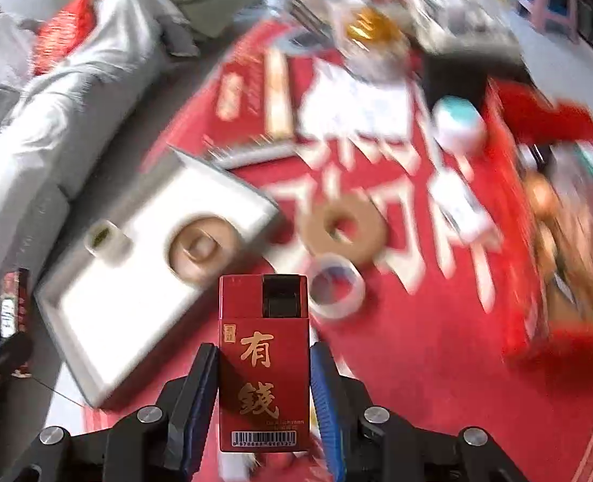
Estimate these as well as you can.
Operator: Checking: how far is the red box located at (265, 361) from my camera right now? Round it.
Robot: 4 inches
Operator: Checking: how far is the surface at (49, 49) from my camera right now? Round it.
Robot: 39 inches
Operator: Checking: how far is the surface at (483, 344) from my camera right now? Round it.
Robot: 10 inches
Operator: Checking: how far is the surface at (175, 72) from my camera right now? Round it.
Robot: 62 inches
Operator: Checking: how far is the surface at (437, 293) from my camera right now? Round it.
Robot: 11 inches
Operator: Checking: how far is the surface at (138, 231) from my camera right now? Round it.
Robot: 16 inches
